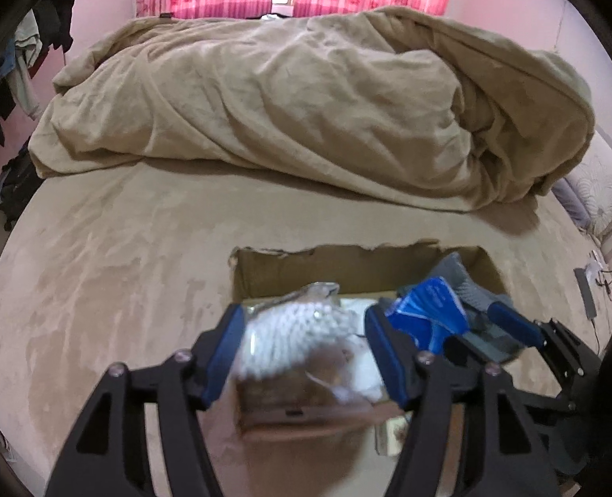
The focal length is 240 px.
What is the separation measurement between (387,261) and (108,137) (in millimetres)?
426

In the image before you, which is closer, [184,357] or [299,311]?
[184,357]

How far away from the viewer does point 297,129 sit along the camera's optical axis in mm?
271

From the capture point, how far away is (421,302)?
0.166 meters

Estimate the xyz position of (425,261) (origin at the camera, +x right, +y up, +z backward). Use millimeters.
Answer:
(114, -12, -210)

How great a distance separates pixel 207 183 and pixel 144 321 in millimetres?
198

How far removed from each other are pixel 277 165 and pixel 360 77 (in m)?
0.161

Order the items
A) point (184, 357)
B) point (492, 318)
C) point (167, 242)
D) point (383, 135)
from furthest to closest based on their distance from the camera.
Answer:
point (383, 135) > point (167, 242) > point (492, 318) > point (184, 357)

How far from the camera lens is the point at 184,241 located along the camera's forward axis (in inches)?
9.56

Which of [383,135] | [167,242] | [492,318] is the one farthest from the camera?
[383,135]

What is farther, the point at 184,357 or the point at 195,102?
the point at 195,102

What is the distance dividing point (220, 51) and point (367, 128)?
0.767ft

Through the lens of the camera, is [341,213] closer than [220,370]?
No

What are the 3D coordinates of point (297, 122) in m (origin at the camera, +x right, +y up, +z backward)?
(-0.009, 0.152, -0.264)

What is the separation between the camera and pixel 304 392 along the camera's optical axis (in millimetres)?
119

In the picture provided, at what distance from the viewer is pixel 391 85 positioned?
0.238 m

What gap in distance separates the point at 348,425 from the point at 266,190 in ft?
0.908

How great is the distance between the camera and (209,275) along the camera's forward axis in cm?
22.5

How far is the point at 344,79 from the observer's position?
9.73 inches

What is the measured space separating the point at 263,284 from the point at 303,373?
3.56 inches

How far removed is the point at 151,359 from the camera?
0.540ft

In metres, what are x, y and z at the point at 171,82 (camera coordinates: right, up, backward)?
(-0.181, 0.226, -0.232)

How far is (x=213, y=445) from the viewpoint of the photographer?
134mm
